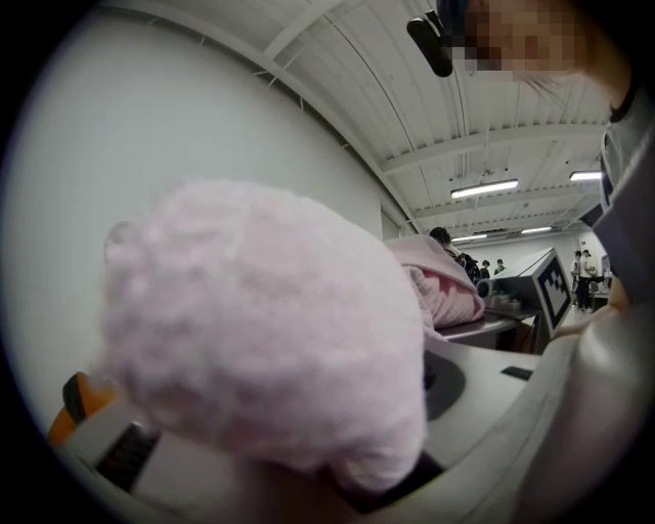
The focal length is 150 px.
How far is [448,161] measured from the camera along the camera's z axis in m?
1.796

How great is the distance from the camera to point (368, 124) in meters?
1.483

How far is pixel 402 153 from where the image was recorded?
186.6 centimetres

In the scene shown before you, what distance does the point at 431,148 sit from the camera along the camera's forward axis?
161.5 centimetres

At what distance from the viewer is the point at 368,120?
1428mm
